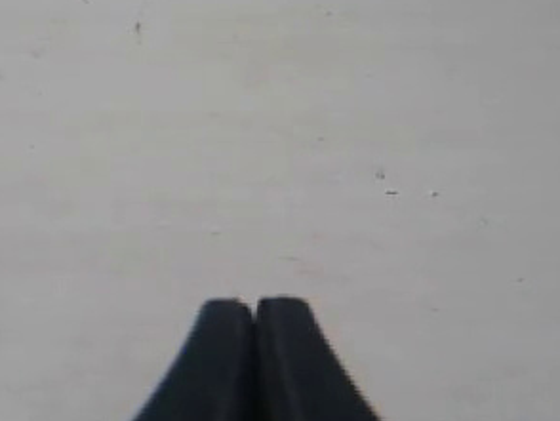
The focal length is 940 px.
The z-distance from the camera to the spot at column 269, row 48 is 19.1 inches.
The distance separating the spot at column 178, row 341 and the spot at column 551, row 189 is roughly 6.7 inches.
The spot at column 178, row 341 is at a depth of 13.2 inches.
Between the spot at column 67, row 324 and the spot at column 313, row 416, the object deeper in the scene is the spot at column 67, row 324.
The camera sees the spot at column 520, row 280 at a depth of 14.1 inches.
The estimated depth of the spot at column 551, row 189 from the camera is 15.6 inches.
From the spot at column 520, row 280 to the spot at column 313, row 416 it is 11.1 inches.
